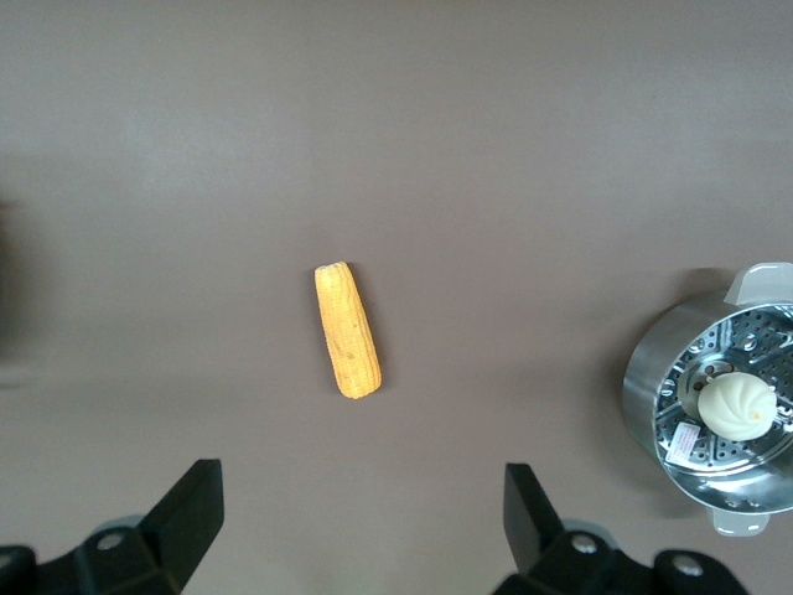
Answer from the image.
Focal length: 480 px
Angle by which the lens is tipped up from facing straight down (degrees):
11 deg
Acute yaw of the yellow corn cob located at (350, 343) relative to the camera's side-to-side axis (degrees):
76 deg
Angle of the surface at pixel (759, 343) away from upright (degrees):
81 deg
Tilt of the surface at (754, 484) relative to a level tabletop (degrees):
82 deg
